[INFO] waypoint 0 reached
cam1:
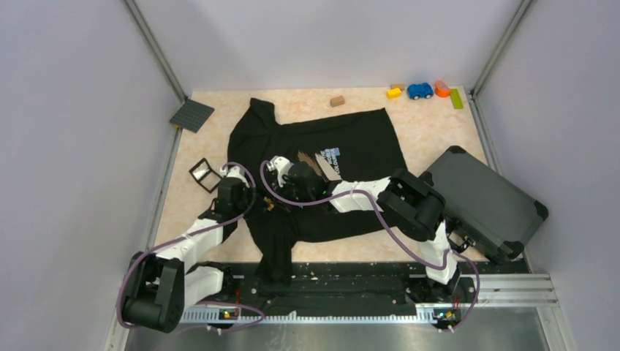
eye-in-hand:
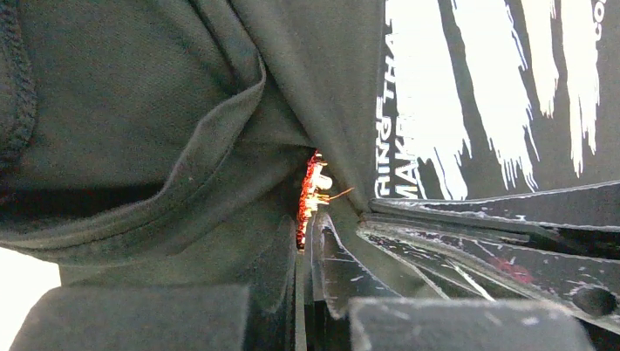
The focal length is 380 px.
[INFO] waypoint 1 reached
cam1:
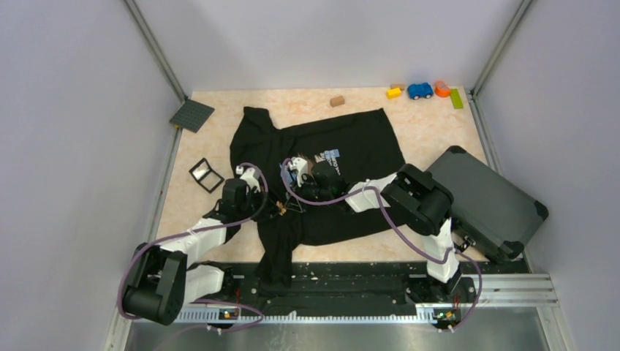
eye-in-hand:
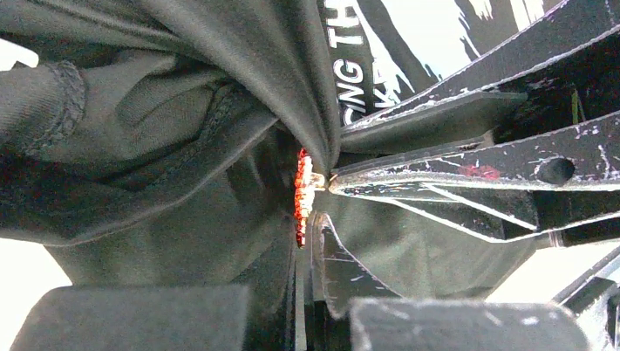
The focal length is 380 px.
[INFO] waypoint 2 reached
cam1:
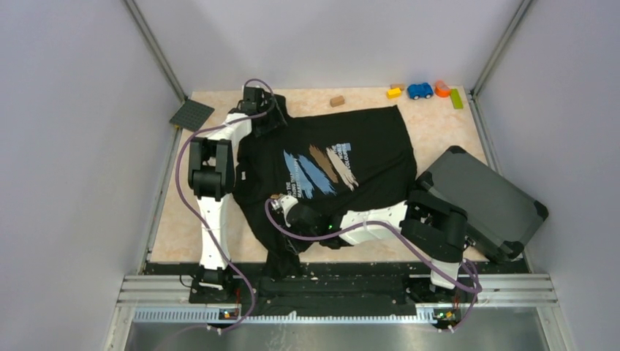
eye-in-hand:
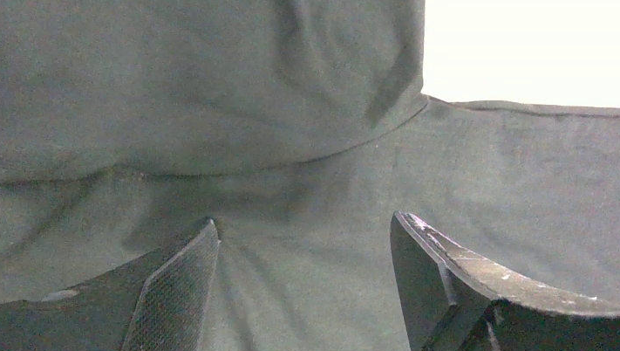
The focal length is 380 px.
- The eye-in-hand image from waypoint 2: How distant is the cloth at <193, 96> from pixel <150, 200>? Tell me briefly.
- Pixel <150, 200> and the cloth at <193, 96> sit about 45 mm from each other.
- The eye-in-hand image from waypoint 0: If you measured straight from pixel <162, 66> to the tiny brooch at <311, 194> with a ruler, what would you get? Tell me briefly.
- A string stretched from pixel <162, 66> to the tiny brooch at <311, 194> would measure 68 mm.
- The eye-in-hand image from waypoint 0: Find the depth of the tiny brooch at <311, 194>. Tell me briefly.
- The camera is separated from the tiny brooch at <311, 194> by 139 mm.
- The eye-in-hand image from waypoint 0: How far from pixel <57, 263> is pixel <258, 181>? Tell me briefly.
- Measured point to point, pixel <258, 181> and pixel <57, 263> are 70 mm apart.
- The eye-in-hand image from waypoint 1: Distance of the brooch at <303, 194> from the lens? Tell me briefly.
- The brooch at <303, 194> appears at a camera distance of 138 mm.
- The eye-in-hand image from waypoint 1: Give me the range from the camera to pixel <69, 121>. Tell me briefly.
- From where the picture was taken, pixel <69, 121> is about 102 mm away.
